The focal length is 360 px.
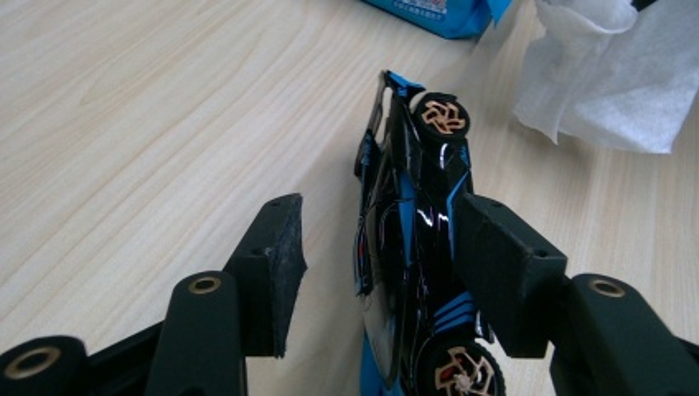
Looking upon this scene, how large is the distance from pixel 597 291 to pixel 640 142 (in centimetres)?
14.8

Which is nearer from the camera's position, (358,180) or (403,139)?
(403,139)

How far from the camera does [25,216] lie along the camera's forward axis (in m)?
0.165

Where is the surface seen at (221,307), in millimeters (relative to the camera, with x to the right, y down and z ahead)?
(-21, 19, 61)

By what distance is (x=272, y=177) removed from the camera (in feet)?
0.619

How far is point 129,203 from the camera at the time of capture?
174 mm

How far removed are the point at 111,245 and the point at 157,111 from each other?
0.267 feet

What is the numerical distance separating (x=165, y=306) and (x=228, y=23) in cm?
19.1

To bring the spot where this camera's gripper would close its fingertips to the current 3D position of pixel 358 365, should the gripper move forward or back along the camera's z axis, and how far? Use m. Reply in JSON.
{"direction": "forward", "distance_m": 0.036}

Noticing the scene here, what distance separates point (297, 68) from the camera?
23.0cm

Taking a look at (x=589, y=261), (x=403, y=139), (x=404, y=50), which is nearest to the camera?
(x=403, y=139)

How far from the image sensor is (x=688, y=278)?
0.184 meters

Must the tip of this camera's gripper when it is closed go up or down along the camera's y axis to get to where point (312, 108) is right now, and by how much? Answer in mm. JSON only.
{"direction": "up", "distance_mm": 60}

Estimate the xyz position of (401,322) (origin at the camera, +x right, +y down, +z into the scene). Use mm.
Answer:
(14, 33, 93)

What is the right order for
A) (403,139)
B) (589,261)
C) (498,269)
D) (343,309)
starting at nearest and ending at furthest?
(498,269) < (403,139) < (343,309) < (589,261)

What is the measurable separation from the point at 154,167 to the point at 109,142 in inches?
1.20

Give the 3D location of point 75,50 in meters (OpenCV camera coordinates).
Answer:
(-0.169, -0.091, 0.220)

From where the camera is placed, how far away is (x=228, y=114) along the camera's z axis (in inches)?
8.12

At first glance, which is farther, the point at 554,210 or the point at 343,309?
the point at 554,210

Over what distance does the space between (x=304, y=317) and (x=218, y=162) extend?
93 mm

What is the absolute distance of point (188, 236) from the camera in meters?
0.168

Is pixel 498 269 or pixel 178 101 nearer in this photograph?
pixel 498 269

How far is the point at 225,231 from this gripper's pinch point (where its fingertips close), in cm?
9.2

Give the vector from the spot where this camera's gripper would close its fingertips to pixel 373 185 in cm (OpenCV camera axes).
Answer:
(-0.1, -1.1, 2.2)

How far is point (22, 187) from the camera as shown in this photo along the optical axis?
0.566ft

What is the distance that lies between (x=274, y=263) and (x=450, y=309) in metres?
0.046

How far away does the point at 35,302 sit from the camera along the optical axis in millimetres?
148
